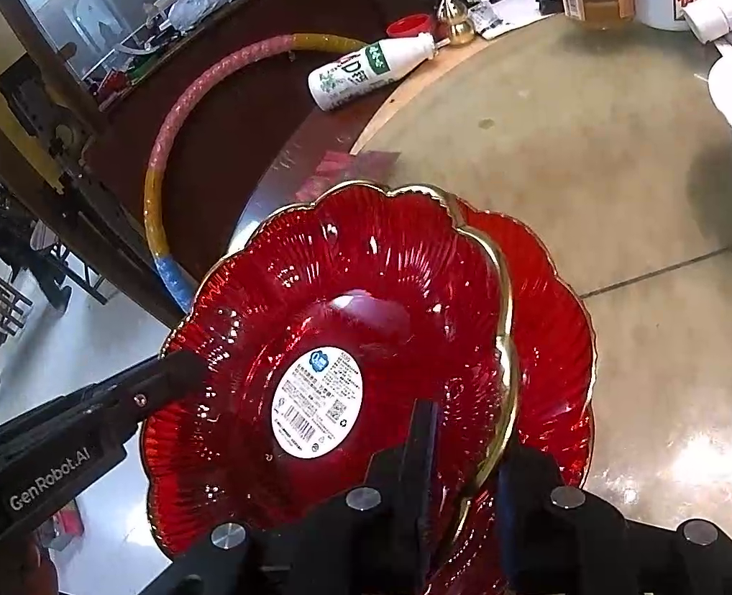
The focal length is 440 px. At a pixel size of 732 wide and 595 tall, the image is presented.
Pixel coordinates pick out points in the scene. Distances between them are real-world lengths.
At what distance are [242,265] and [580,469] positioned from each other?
0.531ft

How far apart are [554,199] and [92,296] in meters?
2.636

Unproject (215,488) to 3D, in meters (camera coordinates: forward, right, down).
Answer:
(0.170, -0.068, 0.079)

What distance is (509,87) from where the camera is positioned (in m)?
0.360

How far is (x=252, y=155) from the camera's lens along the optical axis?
3.579ft

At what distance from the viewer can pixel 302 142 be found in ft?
1.526

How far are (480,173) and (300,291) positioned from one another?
7.34 inches

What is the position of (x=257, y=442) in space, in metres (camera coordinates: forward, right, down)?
(0.174, -0.047, 0.059)

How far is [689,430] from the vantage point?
0.163 meters

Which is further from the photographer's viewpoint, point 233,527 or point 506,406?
point 506,406

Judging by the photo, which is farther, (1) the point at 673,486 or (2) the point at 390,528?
(1) the point at 673,486

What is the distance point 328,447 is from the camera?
5.96 inches

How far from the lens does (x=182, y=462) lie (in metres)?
0.173

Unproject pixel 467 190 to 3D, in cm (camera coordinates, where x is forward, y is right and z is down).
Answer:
(30.8, 7.2, -7.8)

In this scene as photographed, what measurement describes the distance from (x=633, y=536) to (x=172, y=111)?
3.744 feet

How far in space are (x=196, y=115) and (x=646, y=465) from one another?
43.75 inches

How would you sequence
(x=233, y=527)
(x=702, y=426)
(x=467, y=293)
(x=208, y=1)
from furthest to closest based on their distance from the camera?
1. (x=208, y=1)
2. (x=702, y=426)
3. (x=467, y=293)
4. (x=233, y=527)

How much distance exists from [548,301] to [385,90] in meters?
0.391

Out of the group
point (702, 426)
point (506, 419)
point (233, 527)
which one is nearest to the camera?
point (233, 527)

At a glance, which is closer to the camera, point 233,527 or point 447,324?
point 233,527

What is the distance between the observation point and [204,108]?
3.204ft

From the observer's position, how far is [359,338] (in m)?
0.169

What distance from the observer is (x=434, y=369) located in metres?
0.144
